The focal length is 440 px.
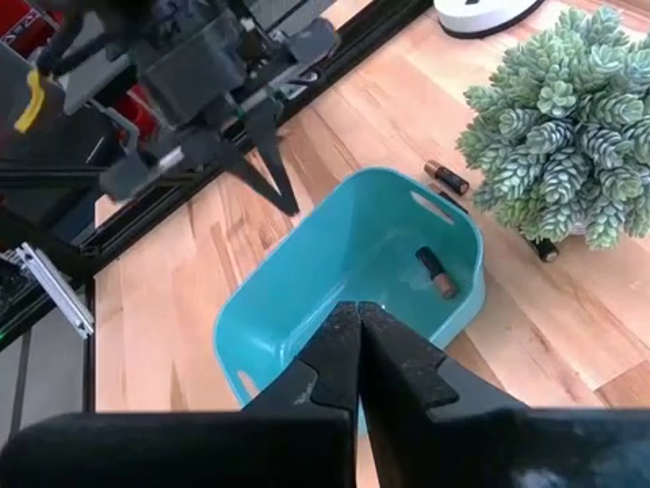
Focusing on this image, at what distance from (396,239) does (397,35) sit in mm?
322

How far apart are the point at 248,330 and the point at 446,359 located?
1.075 ft

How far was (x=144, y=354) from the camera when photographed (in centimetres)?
52.0

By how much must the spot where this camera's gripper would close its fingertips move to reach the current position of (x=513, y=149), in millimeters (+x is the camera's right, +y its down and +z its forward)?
(105, -76, 158)

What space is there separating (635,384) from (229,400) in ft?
1.084

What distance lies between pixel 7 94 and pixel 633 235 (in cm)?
220.8

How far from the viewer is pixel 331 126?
1.832 ft

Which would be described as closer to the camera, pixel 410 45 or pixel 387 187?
pixel 387 187

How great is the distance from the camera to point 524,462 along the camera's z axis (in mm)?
36

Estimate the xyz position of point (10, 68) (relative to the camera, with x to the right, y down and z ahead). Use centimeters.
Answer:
(-127.9, -71.1, 175.3)

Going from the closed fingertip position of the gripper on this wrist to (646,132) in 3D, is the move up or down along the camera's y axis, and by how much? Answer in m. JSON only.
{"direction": "up", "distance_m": 0.076}

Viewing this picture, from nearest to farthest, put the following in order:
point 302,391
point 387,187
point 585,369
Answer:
1. point 302,391
2. point 585,369
3. point 387,187

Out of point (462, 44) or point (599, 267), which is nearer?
point (599, 267)

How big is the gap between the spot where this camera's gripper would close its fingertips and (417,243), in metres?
0.299

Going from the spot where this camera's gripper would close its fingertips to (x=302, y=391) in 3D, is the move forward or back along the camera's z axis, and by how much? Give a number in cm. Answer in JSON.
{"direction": "back", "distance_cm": 4.7}

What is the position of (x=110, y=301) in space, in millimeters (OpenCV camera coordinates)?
(-303, 81, 613)

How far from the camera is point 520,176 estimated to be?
0.849 ft

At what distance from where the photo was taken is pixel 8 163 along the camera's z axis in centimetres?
53.9

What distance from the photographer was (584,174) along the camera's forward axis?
24.9cm

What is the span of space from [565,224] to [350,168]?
0.284 metres

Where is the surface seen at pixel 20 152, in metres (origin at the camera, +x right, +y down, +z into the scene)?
(-1.315, -0.395, 1.868)

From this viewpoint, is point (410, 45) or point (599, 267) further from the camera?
point (410, 45)

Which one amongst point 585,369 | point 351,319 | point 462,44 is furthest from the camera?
point 462,44

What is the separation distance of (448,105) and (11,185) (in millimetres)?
529

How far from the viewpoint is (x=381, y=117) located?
0.519m

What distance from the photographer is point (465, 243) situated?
1.124ft

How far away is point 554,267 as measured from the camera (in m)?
0.333
